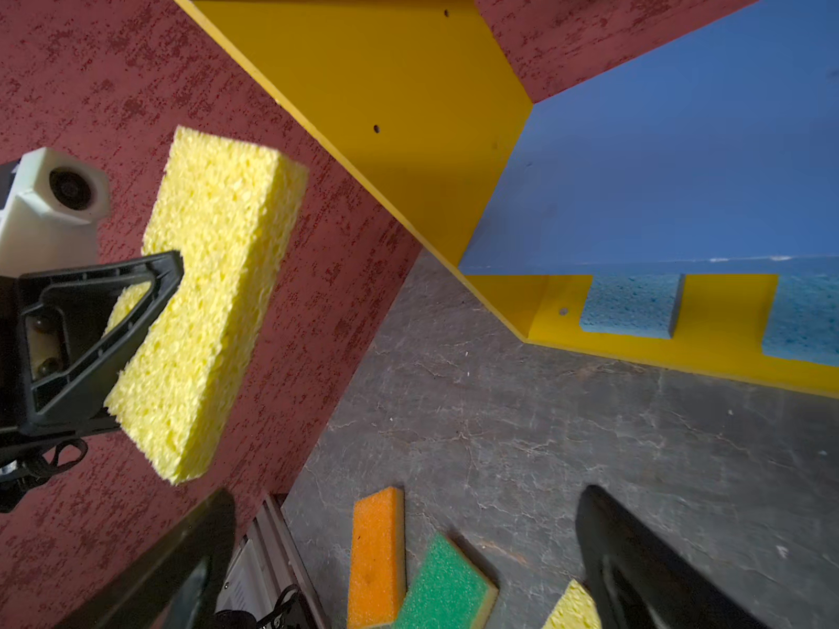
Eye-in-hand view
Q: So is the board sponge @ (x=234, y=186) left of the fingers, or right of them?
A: left
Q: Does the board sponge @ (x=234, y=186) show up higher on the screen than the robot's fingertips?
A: yes
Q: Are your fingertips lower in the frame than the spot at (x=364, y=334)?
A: yes
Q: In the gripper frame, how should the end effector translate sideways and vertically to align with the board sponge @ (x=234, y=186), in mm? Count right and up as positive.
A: -59, 65
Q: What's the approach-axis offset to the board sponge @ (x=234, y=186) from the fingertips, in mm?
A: 75
